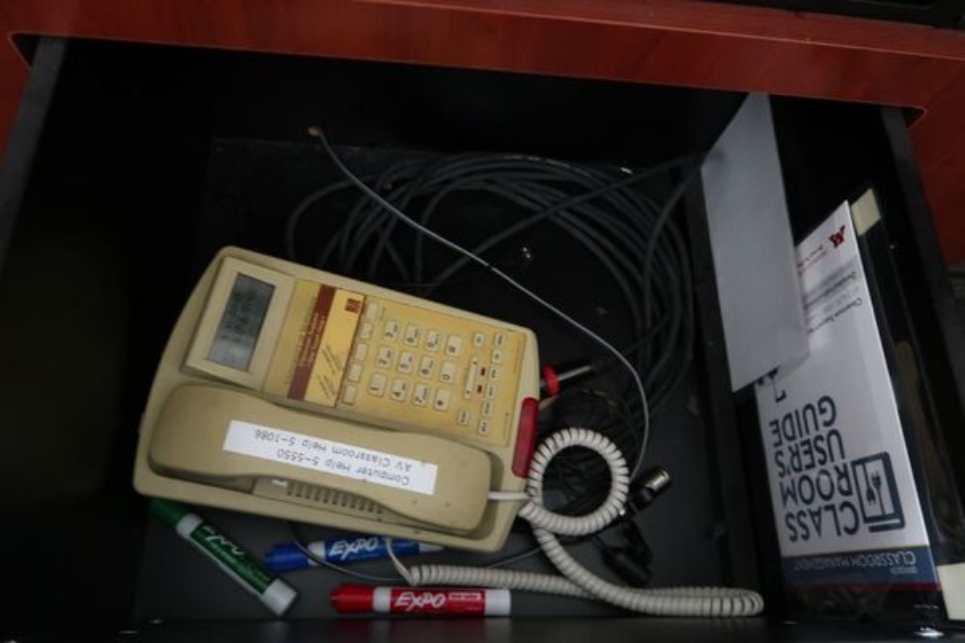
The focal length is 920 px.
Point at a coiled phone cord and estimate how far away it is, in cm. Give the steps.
Pixel: (579, 528)
Endpoints: (390, 547), (763, 602)
Size in pixels = √((763 − 390)² + (602 − 547)²) = 377 px
Real size ≈ 24.9 cm
Distance from the camera = focal length × real size ÷ size in pixels = 920 × 24.9 ÷ 377 = 60.8 cm
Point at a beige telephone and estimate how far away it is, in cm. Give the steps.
Pixel: (340, 405)
Endpoints: (156, 373), (533, 438)
Size in pixels = √((533 − 156)² + (438 − 373)²) = 383 px
Real size ≈ 23.7 cm
Distance from the camera = focal length × real size ÷ size in pixels = 920 × 23.7 ÷ 383 = 56.9 cm
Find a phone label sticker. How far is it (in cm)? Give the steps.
Pixel: (330, 457)
Endpoints: (225, 434), (435, 479)
Size in pixels = √((435 − 225)² + (479 − 434)²) = 215 px
Real size ≈ 12.4 cm
Distance from the camera = focal length × real size ÷ size in pixels = 920 × 12.4 ÷ 215 = 53.1 cm
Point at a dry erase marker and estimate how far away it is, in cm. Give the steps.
Pixel: (420, 600)
Endpoints: (330, 597), (510, 602)
Size in pixels = √((510 − 330)² + (602 − 597)²) = 180 px
Real size ≈ 11.7 cm
Distance from the camera = focal length × real size ÷ size in pixels = 920 × 11.7 ÷ 180 = 59.8 cm
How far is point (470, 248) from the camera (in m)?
0.712
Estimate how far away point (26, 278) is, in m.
0.462
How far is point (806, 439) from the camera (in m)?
0.587
